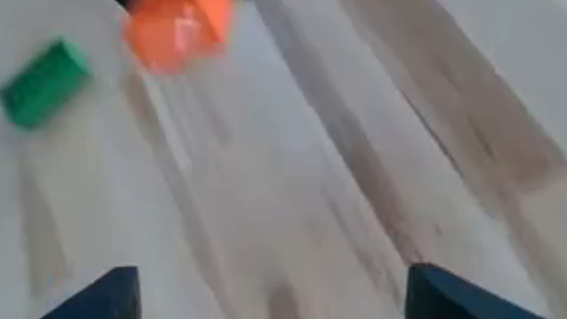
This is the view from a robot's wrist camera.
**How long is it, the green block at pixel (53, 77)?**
I'd say 68 millimetres.

